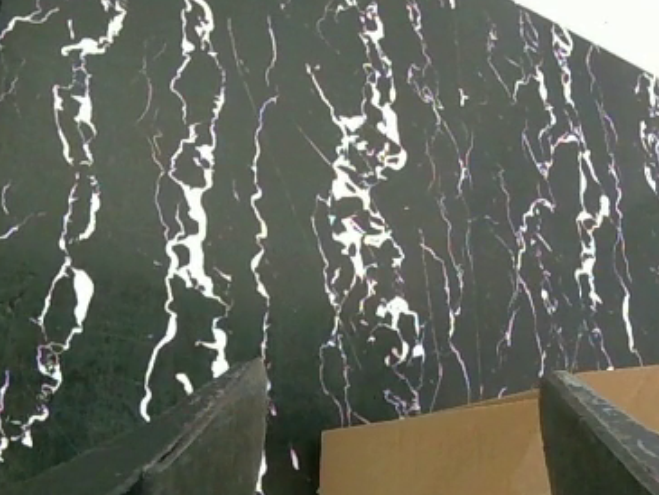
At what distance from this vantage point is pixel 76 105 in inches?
15.09

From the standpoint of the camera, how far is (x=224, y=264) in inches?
15.33

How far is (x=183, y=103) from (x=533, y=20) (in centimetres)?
36.4

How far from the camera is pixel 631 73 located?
0.69m

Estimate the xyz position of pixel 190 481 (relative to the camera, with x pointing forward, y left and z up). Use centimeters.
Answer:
(10.1, 1.9, -3.3)

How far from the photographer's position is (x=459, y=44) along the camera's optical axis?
0.56 meters

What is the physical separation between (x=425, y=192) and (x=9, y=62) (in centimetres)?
25.4

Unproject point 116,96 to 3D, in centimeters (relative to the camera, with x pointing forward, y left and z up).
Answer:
(39.7, 11.2, 8.0)

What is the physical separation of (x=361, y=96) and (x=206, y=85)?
11.1 centimetres

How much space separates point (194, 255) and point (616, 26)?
0.53m

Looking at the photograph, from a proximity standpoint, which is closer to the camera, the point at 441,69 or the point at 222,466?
the point at 222,466

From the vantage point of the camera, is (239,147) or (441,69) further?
(441,69)

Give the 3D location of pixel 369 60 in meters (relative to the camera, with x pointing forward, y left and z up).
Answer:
(0.504, -0.029, 0.131)

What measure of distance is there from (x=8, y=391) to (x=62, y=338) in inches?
1.26

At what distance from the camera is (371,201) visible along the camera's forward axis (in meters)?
0.46

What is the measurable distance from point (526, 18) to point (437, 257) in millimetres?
283

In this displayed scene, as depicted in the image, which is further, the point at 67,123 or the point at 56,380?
the point at 67,123

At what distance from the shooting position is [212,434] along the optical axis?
112mm

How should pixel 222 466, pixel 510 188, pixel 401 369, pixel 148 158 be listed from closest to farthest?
pixel 222 466
pixel 148 158
pixel 401 369
pixel 510 188

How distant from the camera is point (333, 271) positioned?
422 mm

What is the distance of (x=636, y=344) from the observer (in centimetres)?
53.8

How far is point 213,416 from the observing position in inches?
4.46

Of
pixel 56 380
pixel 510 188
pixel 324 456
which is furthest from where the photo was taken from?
pixel 510 188
